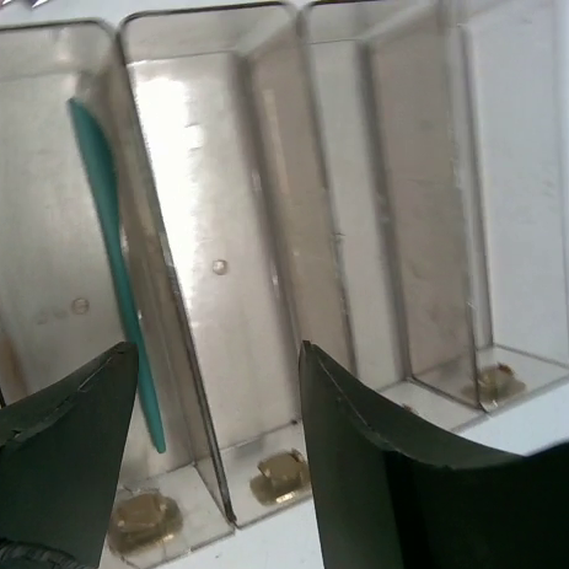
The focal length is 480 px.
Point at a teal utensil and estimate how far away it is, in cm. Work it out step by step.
Position in the image: (94, 146)
Endpoints: (84, 106), (164, 434)
Apparent span = sqrt((164 - 84)**2 + (434 - 106)**2) = 338 px
Physical span ~ 17.8 cm
Distance from the camera = focal length * physical span / apparent span = 480 * 17.8 / 338 = 25.3 cm
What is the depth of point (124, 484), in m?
0.272
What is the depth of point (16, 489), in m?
0.070
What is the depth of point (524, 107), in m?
0.312
